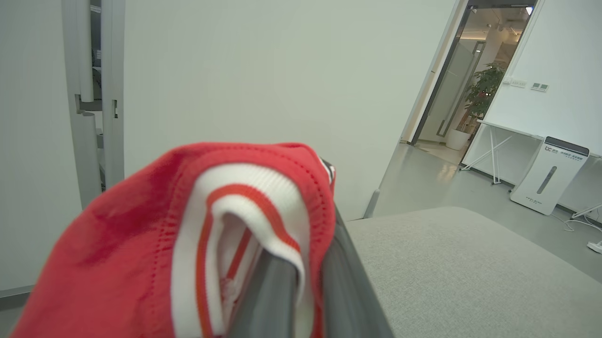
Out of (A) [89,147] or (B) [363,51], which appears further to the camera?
(B) [363,51]

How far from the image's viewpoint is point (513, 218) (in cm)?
197.5

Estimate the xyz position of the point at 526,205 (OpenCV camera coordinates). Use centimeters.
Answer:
(234.2, 39.2, 231.3)

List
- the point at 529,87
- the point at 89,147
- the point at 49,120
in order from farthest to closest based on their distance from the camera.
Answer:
the point at 529,87, the point at 89,147, the point at 49,120

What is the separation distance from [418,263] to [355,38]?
59.7 cm

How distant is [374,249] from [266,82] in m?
0.449

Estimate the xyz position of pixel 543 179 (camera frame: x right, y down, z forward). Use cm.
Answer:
(240.4, 10.7, 218.1)

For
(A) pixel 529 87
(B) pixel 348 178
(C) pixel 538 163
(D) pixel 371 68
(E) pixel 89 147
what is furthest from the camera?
(A) pixel 529 87

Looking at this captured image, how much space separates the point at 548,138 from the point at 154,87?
317.2 centimetres

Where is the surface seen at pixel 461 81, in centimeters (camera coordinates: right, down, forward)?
(255.6, -138.2, 361.1)

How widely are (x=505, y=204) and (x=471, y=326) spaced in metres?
2.687

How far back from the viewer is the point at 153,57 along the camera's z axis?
432mm

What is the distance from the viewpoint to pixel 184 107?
499 millimetres

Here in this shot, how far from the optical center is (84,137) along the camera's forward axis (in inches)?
16.76

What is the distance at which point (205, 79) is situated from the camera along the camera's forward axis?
496 mm

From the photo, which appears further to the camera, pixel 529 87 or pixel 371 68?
pixel 529 87

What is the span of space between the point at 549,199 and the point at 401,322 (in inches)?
117.51

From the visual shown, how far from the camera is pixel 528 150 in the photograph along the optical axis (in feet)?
8.376

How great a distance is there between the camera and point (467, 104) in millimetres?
3595

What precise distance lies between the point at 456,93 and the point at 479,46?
2.372 ft

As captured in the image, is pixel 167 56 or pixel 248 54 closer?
pixel 167 56

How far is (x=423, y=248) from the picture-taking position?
446 millimetres

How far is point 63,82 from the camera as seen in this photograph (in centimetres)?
37.6
